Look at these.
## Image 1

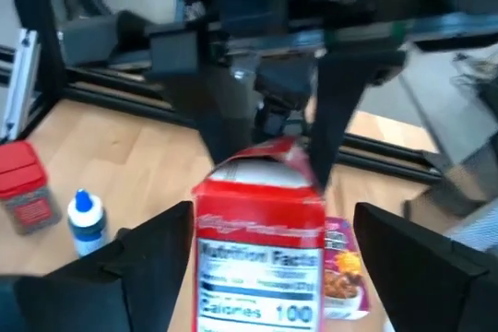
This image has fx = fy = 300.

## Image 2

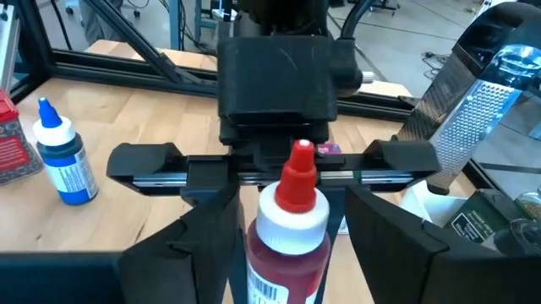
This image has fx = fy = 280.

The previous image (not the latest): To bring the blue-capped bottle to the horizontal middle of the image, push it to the right.
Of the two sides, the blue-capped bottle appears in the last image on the left.
